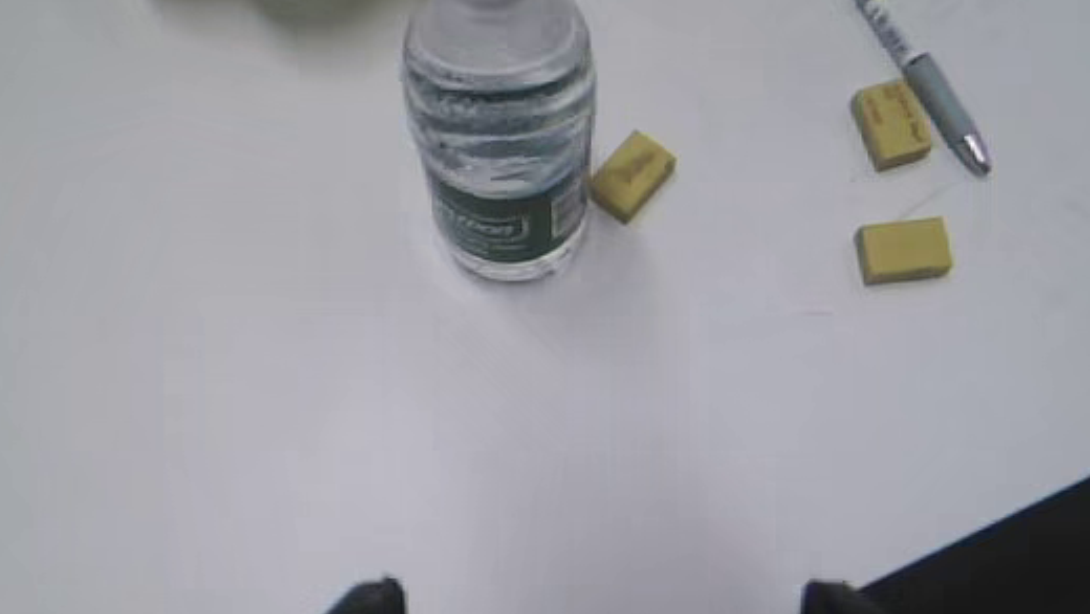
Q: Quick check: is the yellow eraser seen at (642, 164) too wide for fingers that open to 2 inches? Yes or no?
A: No
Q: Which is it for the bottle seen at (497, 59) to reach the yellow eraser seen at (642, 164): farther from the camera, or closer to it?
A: farther
